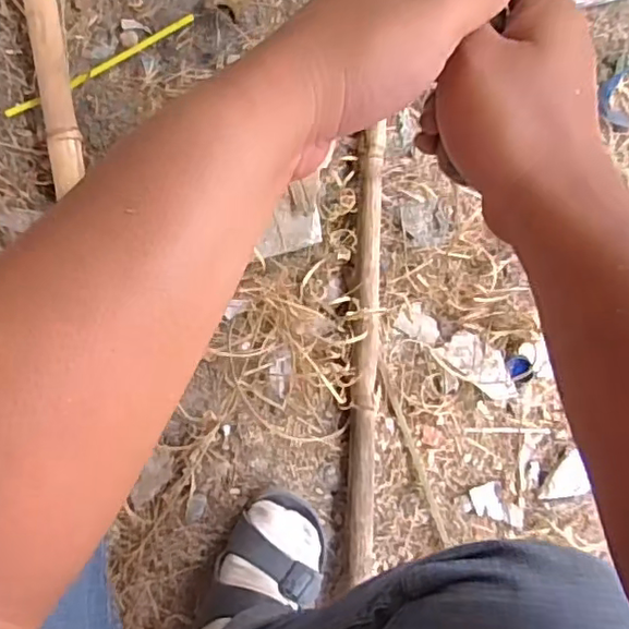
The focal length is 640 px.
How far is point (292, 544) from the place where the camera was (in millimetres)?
695

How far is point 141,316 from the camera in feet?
0.710

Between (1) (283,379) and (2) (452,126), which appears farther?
(1) (283,379)

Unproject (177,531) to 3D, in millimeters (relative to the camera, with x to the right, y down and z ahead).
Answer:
(-159, 238, 691)

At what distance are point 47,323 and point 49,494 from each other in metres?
0.058

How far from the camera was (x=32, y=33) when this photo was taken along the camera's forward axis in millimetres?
643

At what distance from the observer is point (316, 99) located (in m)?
0.236

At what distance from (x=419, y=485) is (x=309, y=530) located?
5.59 inches

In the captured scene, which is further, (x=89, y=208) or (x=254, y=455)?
(x=254, y=455)

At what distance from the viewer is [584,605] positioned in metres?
0.388

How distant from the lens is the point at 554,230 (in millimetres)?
278

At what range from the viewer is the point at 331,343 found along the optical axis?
0.736 metres

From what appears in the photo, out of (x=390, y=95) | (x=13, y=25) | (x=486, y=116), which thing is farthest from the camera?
(x=13, y=25)

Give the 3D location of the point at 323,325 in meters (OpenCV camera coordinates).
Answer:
(0.001, 0.011, 0.748)

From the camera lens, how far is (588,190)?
27.0 cm

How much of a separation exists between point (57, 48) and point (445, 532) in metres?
0.687

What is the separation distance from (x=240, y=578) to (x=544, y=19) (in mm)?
577

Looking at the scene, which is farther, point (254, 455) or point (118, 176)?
point (254, 455)

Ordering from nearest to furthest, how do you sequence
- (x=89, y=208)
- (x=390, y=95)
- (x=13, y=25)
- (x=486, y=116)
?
(x=89, y=208) < (x=390, y=95) < (x=486, y=116) < (x=13, y=25)

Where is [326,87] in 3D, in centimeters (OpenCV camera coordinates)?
(0.2, -8.4, 23.5)

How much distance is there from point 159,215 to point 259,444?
54.0 cm

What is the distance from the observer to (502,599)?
395mm

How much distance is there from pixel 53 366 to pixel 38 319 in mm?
16
